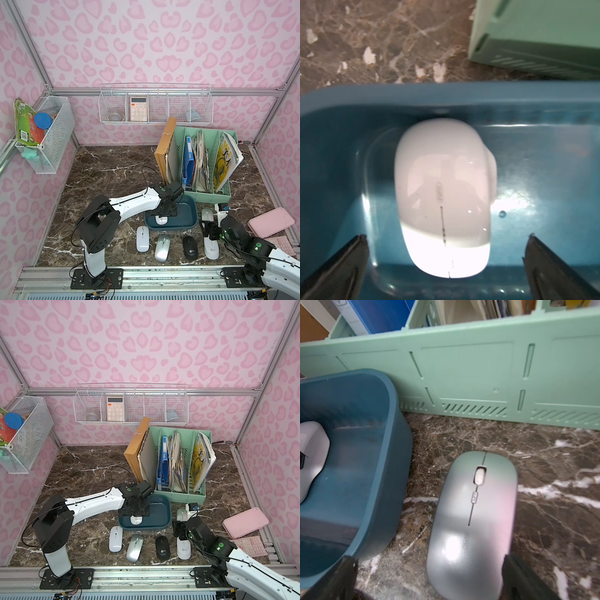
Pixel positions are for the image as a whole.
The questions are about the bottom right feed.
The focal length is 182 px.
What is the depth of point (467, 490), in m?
0.141
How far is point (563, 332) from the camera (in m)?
0.093
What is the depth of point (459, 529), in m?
0.132
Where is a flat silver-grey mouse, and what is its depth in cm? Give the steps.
Location: (472, 518)
Edges: (433, 522), (512, 537)
Apparent span = √((512 − 433)² + (537 − 522)²) = 80 px
Physical span ≈ 5.6 cm
Depth = focal length × physical span ÷ apparent span = 182 × 5.6 ÷ 80 = 12.7 cm
